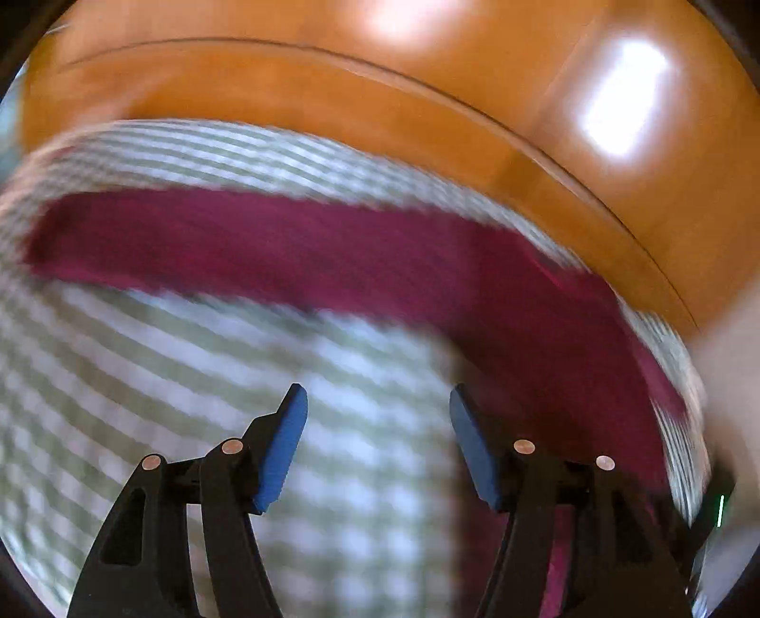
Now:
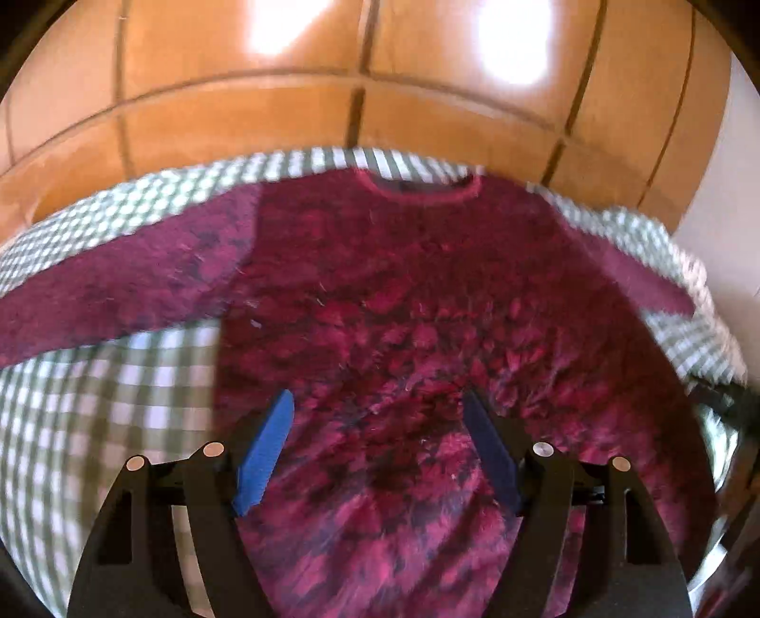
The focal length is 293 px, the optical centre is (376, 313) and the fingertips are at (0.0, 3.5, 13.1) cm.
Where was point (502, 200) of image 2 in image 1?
[596, 294]
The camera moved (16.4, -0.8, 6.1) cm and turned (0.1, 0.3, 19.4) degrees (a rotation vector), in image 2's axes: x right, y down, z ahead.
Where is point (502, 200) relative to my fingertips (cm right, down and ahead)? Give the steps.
Match in image 1: (596, 294)
Lens distortion: too large to triangulate
Depth by eye ≈ 29.1 cm
Right of the camera ≈ 14.1 cm
Down from the camera ≈ -12.7 cm
From the fingertips = (right, down, depth) − fingertips = (14.1, -12.7, 29.1) − (0.0, 3.5, 13.1) = (14.1, -16.2, 16.0) cm
Between the fingers? no
